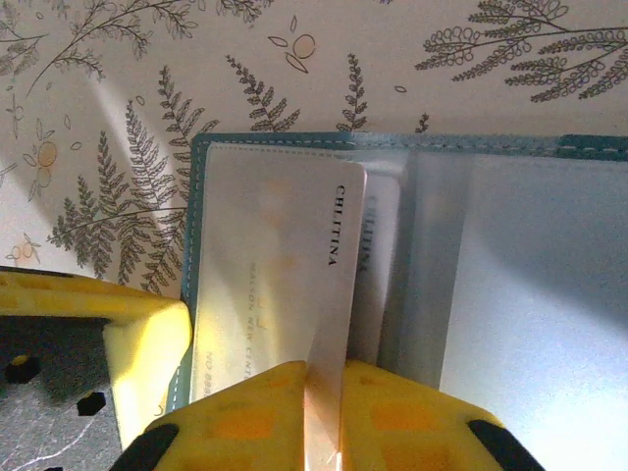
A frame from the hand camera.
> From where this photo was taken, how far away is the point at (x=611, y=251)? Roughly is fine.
0.08 metres
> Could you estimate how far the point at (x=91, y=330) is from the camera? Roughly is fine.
0.09 metres
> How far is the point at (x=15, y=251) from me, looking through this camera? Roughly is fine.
0.17 metres
